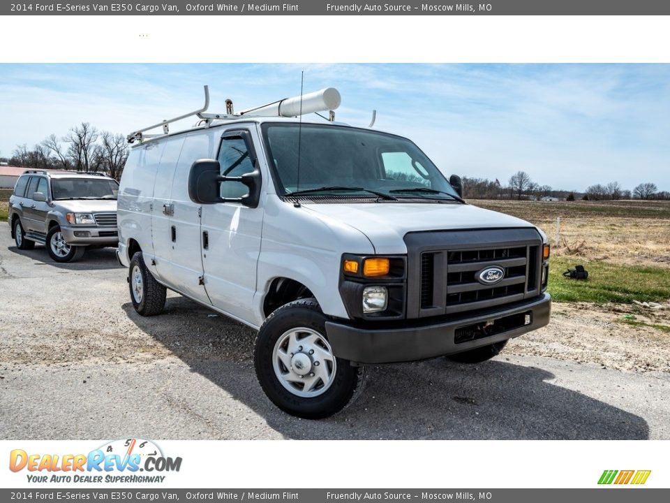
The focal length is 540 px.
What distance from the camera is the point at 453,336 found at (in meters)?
3.67

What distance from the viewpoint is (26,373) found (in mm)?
4867

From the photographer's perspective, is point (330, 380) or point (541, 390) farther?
point (541, 390)

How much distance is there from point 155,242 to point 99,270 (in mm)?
5238

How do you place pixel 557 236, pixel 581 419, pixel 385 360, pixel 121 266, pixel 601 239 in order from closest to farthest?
1. pixel 385 360
2. pixel 581 419
3. pixel 121 266
4. pixel 557 236
5. pixel 601 239

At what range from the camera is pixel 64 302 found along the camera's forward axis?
767 cm

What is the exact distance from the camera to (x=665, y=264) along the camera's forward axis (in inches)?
503

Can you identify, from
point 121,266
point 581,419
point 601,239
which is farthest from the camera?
point 601,239

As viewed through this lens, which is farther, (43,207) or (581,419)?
(43,207)

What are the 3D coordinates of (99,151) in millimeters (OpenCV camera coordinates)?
(-21569, -9107, 49781)

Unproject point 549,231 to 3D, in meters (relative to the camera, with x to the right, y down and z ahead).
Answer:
(9.67, -0.90, 24.50)

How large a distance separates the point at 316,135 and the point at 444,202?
4.16 feet

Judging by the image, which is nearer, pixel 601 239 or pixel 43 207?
pixel 43 207

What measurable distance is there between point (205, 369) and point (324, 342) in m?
1.71

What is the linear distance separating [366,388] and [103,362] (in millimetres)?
2550

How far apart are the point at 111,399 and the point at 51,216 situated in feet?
30.0

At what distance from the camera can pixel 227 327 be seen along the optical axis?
641cm

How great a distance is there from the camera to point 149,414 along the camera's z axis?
13.3ft

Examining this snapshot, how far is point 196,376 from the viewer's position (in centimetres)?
486

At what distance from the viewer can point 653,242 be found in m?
18.7

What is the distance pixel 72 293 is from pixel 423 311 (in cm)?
663

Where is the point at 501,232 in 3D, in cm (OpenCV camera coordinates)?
(124, -14, 404)

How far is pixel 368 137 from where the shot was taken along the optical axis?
5.18 m
